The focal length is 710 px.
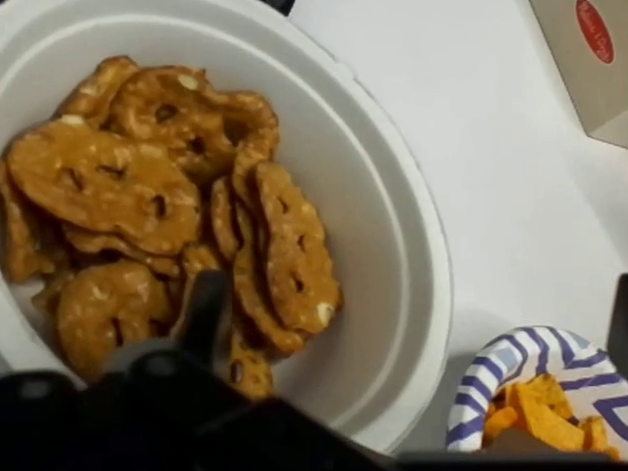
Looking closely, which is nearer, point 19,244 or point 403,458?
point 403,458

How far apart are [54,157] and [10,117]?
15 millimetres

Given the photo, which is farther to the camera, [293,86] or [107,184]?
[293,86]

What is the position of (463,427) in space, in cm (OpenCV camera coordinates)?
(4.9, 6.4, 23.9)

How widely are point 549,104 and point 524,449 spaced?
0.26 meters

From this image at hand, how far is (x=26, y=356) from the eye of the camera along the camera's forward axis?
14.1cm

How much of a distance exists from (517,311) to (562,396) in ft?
0.18

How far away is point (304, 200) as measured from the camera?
24.7 centimetres

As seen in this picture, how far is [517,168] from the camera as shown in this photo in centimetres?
40.3

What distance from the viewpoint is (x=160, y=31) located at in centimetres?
21.9

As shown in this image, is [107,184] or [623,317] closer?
[623,317]

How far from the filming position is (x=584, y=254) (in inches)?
15.87

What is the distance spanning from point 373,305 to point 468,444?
0.183ft

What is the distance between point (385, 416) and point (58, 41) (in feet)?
0.45

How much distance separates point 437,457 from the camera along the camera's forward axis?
0.10 meters

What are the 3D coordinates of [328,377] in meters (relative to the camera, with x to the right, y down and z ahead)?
(0.004, 0.044, 0.220)

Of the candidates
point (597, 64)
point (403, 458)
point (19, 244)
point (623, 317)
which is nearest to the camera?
point (403, 458)

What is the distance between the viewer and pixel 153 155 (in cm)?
21.8

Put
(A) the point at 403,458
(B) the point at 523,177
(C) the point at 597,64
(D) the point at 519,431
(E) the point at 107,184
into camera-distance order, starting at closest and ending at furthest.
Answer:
(A) the point at 403,458 < (E) the point at 107,184 < (D) the point at 519,431 < (B) the point at 523,177 < (C) the point at 597,64

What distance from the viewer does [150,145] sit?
220mm

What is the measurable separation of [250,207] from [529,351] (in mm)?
128

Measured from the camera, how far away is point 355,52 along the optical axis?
1.188ft

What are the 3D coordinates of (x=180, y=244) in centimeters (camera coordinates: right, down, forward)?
(-3.9, 0.2, 20.6)
